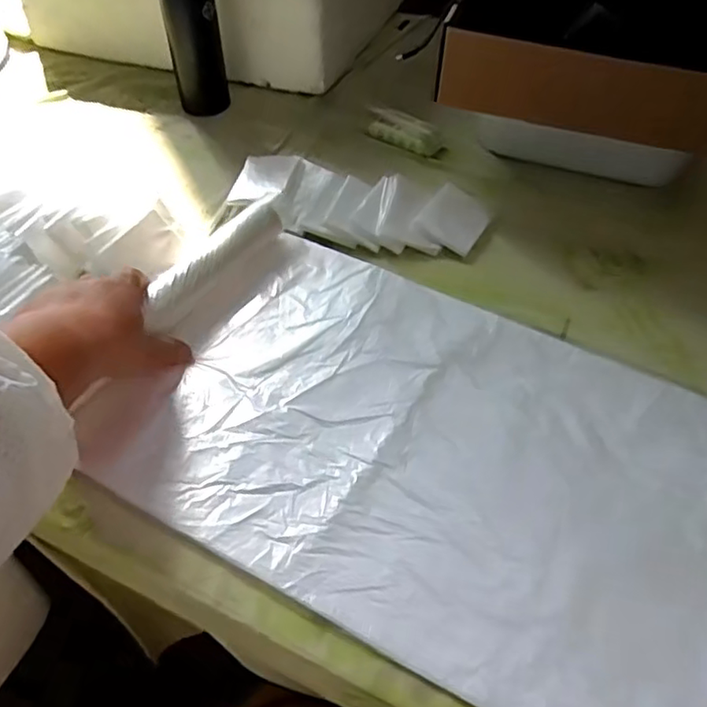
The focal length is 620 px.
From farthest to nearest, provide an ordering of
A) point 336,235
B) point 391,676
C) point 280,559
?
point 336,235
point 280,559
point 391,676

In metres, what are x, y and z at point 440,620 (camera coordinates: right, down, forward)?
(0.057, 0.175, 0.408)

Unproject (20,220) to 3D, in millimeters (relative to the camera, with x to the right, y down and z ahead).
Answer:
(-322, -129, 603)

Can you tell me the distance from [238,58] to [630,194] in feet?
1.727

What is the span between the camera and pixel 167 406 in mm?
507

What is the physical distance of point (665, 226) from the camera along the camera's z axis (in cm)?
65.6

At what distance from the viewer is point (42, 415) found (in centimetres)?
34.8

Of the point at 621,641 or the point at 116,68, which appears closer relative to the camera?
the point at 621,641

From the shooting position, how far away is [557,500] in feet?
1.523

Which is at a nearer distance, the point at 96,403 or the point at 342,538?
the point at 342,538

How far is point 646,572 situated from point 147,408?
0.393 metres

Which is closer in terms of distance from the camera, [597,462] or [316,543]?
[316,543]

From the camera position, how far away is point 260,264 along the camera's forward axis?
60.6 centimetres

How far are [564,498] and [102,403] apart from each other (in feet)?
1.215

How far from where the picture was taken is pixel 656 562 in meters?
0.435

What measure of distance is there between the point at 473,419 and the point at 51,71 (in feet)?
2.645

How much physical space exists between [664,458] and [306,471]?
0.913 ft

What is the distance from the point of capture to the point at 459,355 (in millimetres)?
547

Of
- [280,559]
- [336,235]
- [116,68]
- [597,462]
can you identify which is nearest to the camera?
[280,559]

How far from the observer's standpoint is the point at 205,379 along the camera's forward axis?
1.731ft

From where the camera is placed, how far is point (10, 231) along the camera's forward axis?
0.585 metres

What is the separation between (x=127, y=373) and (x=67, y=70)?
2.083 ft

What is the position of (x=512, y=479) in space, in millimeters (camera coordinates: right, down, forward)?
(122, 96, 475)
